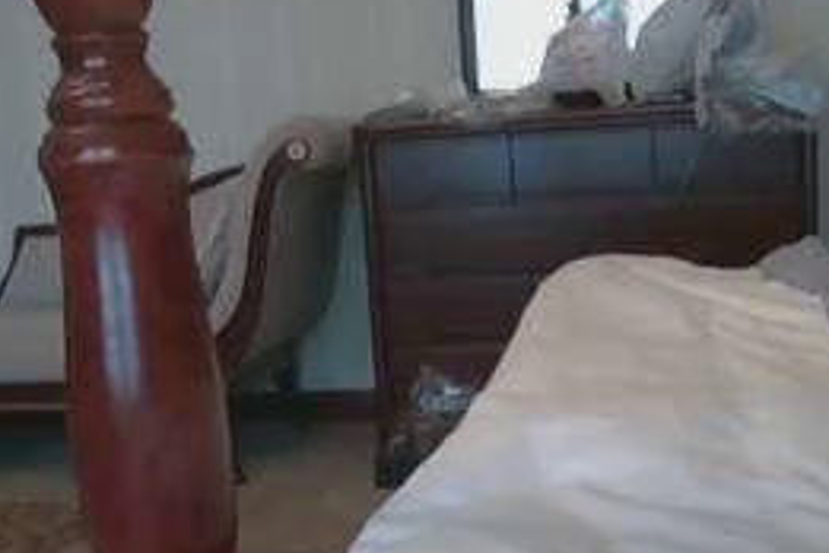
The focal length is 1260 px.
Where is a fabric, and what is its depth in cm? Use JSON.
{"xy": [703, 506], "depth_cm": 66.8}
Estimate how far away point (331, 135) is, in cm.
308.3
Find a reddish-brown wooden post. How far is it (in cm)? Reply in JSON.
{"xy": [150, 452], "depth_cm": 73.8}
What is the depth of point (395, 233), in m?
3.226
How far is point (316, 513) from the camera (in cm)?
286.5
